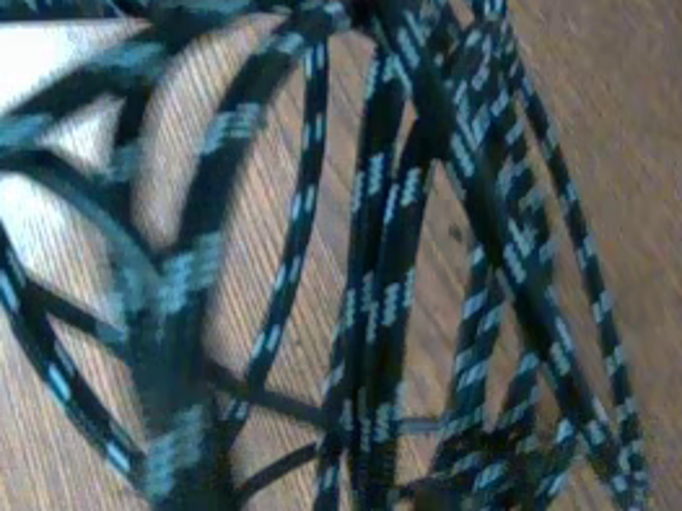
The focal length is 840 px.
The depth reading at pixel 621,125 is 0.21 metres.
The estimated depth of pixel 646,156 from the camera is 0.20 metres.
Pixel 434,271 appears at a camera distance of 0.21 metres.
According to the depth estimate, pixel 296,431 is 0.21 metres from the camera.
